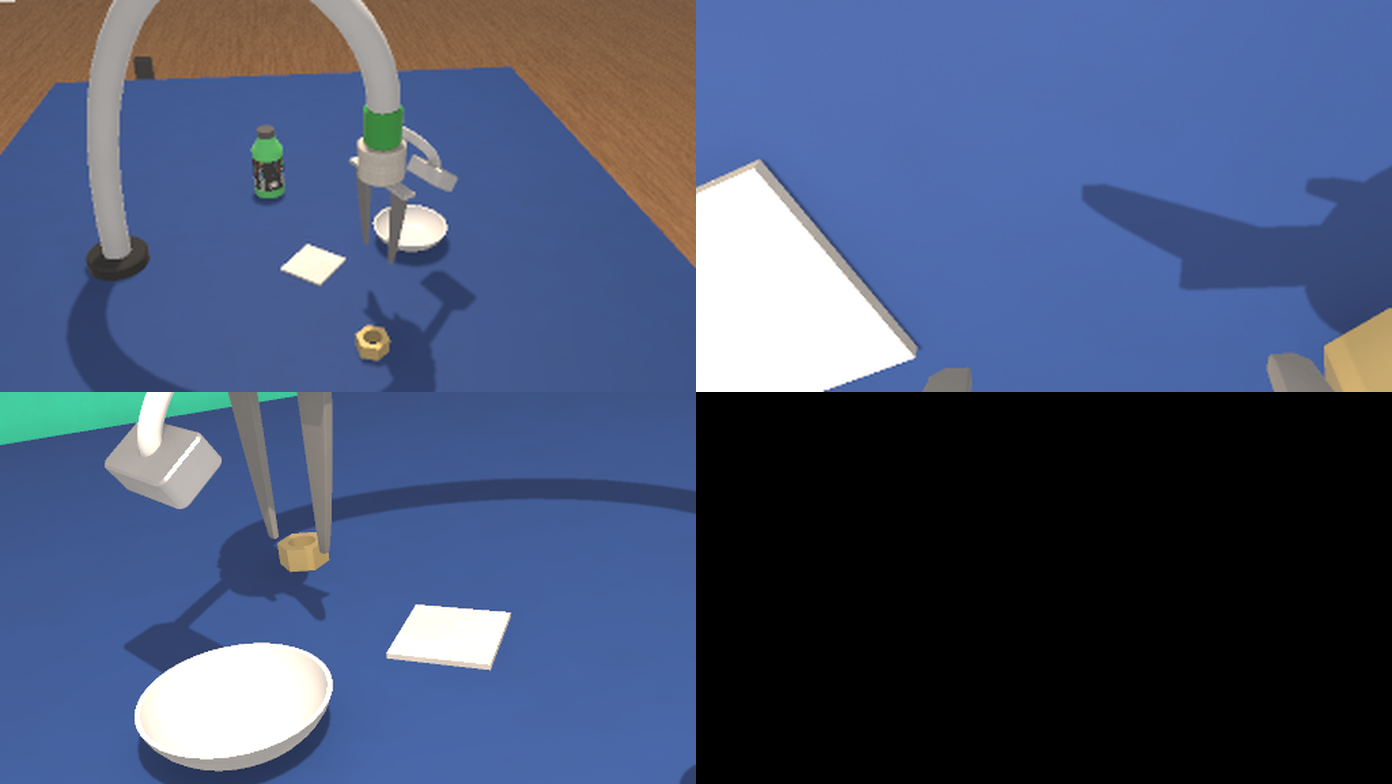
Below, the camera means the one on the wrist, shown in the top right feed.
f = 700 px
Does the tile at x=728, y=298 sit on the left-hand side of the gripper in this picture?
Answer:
yes
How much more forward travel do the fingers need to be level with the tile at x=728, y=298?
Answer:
about 0.063 m
